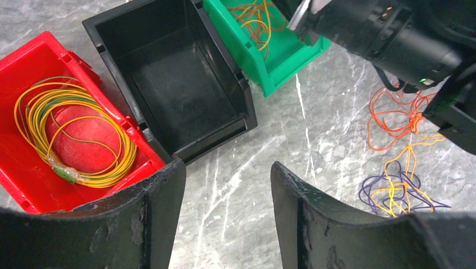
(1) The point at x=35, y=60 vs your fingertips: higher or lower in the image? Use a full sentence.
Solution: The point at x=35, y=60 is higher in the image.
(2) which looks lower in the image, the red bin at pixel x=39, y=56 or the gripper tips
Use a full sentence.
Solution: In the image, the gripper tips appear lower than the red bin at pixel x=39, y=56.
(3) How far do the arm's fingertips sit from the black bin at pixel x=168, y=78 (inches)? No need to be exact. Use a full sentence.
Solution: From the fingertips, the distance to the black bin at pixel x=168, y=78 comes to 9 in.
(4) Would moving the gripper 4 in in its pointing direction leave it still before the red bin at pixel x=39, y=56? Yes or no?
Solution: Yes.
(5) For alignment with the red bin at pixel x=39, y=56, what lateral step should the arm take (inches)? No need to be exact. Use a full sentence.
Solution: Centering the tool tip on the red bin at pixel x=39, y=56 calls for a sideways translation of 8 in left.
